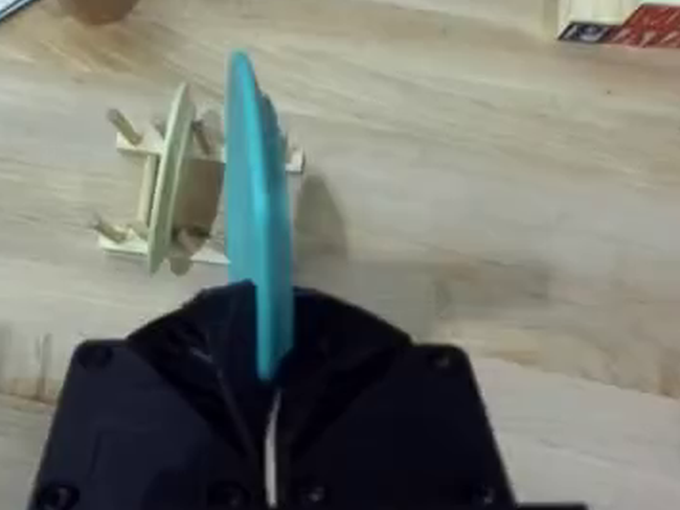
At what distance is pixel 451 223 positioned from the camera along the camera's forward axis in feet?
1.564

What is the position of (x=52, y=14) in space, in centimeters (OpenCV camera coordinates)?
(-20.5, -17.2, 48.1)

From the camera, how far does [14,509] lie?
436mm

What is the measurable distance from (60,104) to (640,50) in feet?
1.312

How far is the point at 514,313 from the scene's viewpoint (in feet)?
1.546

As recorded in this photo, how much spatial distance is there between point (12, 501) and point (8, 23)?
33.0cm

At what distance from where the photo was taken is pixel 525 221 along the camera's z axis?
0.480 m

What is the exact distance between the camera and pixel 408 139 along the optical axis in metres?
0.483

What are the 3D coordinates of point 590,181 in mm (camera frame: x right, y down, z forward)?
(165, -49, 486)

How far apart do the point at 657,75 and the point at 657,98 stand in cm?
1.6

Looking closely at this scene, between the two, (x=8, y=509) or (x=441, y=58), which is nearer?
(x=8, y=509)

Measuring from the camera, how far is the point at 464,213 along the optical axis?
18.82 inches

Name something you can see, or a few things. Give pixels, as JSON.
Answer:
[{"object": "teal plate", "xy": [259, 206]}]

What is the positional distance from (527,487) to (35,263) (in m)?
0.353

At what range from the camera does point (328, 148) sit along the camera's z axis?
47.9 cm

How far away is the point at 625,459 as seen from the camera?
0.463 metres
